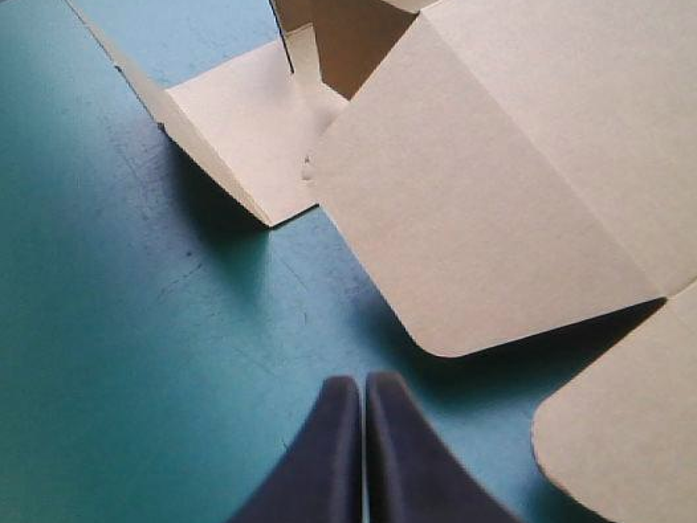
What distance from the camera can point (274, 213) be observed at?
1.271 feet

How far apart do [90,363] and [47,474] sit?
0.058m

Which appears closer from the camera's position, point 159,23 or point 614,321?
point 614,321

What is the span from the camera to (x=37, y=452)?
30.7 centimetres

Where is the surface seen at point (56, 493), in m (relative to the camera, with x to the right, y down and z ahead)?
(-0.128, 0.101, 0.292)

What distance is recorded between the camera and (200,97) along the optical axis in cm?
47.5

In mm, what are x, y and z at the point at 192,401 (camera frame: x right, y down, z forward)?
(-74, 67, 313)

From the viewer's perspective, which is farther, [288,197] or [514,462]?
[288,197]

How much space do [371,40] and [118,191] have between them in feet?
0.613

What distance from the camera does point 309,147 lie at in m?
0.423

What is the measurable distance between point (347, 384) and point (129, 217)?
324 mm

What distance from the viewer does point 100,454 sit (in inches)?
11.87

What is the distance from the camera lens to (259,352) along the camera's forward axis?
0.326 m

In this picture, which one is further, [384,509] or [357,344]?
[357,344]

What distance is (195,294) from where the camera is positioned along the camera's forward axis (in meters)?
0.356

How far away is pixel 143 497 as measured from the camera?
286 mm

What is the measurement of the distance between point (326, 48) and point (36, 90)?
0.820 ft
